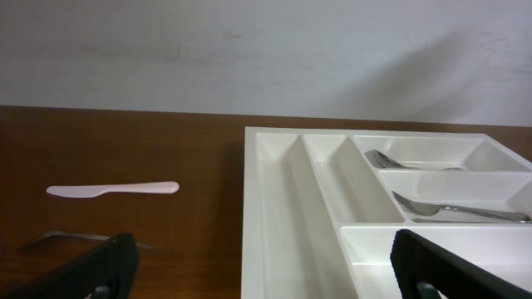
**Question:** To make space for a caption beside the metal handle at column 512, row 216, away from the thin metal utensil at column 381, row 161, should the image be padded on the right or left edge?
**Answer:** Right

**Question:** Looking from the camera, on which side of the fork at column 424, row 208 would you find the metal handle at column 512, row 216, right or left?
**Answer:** Right

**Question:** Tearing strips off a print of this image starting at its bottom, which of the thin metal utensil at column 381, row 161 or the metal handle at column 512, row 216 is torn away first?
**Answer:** The metal handle

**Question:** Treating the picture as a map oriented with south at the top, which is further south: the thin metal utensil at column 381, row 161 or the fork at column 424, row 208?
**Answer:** The thin metal utensil

